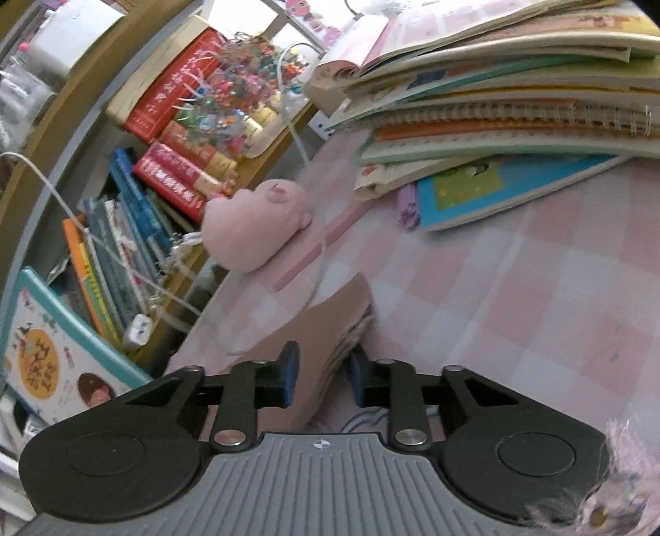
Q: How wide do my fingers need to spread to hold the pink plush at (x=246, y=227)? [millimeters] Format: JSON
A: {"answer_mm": 71}
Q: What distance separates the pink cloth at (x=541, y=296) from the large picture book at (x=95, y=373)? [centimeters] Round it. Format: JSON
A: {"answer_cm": 48}
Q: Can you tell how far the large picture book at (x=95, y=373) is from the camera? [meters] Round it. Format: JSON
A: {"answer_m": 0.33}
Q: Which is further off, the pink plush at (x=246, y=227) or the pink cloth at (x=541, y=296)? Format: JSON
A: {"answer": "pink plush"}
